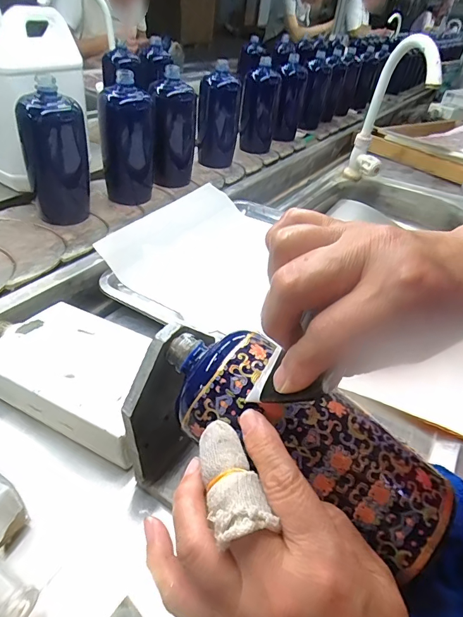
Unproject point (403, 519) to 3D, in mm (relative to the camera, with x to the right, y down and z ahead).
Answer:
(90, 111, 210)

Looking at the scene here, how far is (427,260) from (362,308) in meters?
0.034

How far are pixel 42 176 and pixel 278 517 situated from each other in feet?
1.841

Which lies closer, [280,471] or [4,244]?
[280,471]

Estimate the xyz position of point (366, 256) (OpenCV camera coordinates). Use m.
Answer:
(0.058, -0.022, 0.172)

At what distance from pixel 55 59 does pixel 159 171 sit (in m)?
0.228

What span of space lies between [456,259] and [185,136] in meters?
0.649

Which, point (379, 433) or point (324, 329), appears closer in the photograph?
point (324, 329)

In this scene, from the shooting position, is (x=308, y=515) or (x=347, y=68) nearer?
(x=308, y=515)

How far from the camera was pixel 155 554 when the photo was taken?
0.195 m

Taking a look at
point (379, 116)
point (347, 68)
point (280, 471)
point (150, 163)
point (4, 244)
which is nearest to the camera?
point (280, 471)

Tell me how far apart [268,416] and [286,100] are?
3.430 feet

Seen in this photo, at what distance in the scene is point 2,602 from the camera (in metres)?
0.229

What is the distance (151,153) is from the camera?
0.696 m

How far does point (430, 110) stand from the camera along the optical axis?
156.6 cm

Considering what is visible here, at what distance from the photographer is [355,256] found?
0.569 ft

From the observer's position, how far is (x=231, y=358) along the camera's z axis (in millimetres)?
239

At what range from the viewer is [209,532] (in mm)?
180

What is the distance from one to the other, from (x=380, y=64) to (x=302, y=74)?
65.8cm

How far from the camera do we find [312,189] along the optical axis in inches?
34.37

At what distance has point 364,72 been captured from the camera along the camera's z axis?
140.7cm

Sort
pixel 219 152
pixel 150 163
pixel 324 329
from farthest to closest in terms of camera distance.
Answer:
pixel 219 152 > pixel 150 163 > pixel 324 329

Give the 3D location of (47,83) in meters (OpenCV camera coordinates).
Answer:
(-0.237, -0.290, 0.513)
